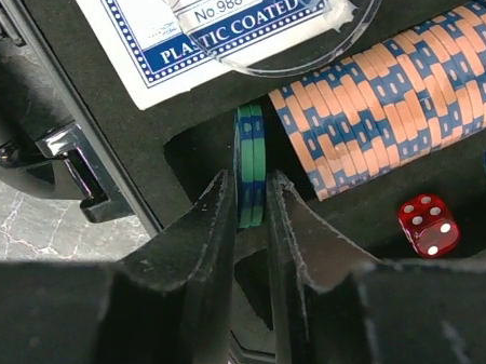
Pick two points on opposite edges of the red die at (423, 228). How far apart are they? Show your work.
Real size ≈ 1.9 cm
Edge pixels: (407, 238), (450, 214)
Size in the image = √((450 − 407)² + (238 − 214)²) = 49 px
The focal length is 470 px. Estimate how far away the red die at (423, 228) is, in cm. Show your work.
Distance from the camera = focal length × real size ÷ size in the image = 470 × 1.9 ÷ 49 = 18.2 cm
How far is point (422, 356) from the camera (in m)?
0.030
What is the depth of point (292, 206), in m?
0.109
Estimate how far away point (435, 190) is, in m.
0.189
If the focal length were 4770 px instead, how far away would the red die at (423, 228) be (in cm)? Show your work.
Distance from the camera = focal length × real size ÷ size in the image = 4770 × 1.9 ÷ 49 = 185.0 cm
